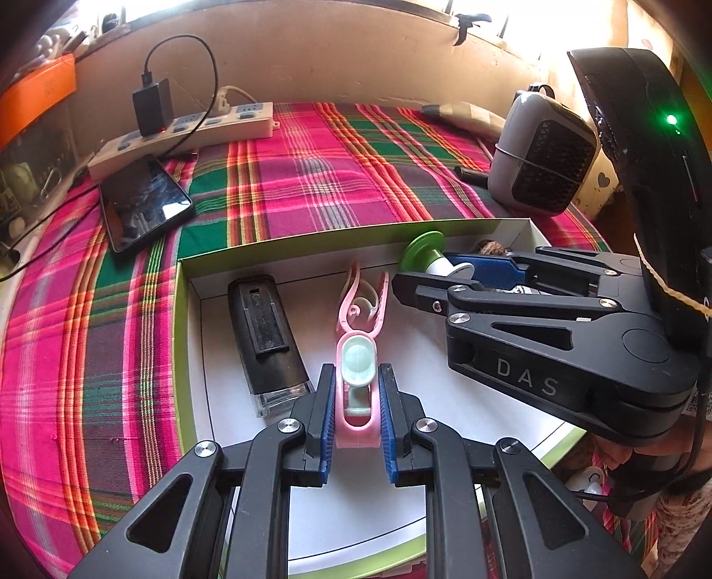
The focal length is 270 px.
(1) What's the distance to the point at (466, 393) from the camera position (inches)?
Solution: 5 in
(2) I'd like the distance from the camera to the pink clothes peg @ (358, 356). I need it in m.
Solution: 0.11 m
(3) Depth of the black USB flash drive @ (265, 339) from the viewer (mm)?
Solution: 112 mm
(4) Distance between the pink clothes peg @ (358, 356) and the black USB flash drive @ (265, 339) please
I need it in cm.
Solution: 4 cm
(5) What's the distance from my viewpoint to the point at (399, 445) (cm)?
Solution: 7 cm
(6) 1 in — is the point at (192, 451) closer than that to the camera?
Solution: nope
